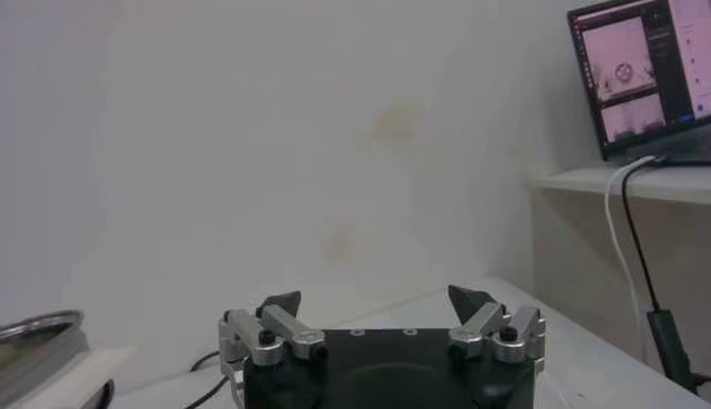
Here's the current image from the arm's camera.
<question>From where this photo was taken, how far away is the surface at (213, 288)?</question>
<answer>642 millimeters</answer>
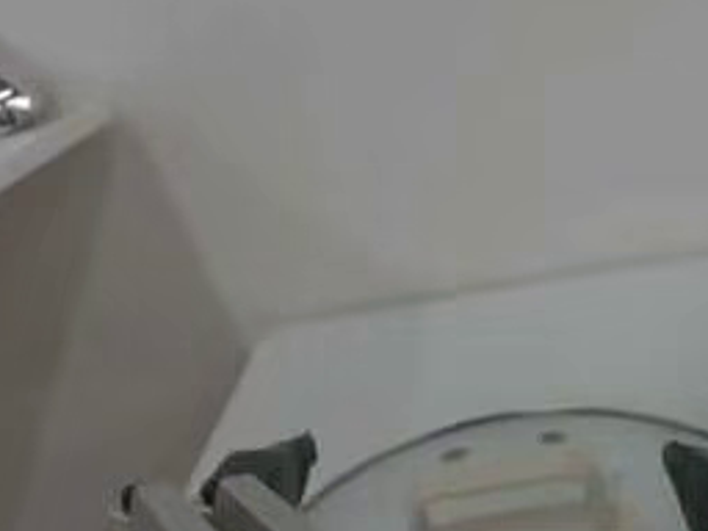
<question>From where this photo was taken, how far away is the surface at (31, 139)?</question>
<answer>610 millimeters</answer>
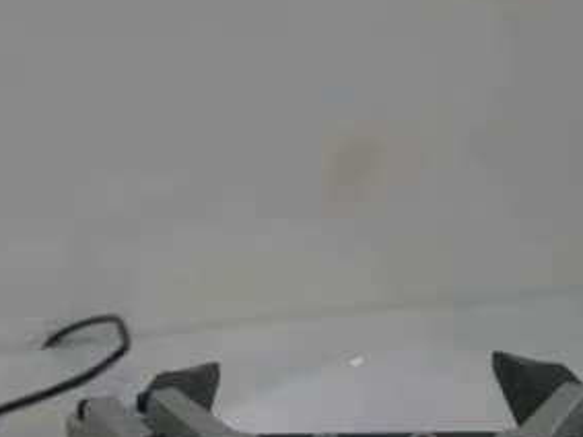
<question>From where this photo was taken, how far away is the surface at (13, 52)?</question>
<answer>610 millimeters</answer>
